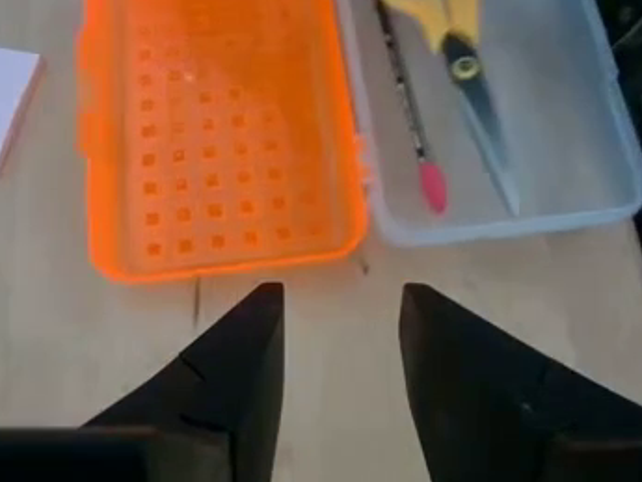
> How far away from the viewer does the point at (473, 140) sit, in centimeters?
Close to 33.8 cm.
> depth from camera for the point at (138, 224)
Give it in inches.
Roughly 12.5 in from the viewpoint.
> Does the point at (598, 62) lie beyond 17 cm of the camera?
Yes
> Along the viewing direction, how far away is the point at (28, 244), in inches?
12.4 in or so.
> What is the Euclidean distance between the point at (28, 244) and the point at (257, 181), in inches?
It comes to 5.0 in.
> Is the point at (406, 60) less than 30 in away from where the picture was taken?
Yes
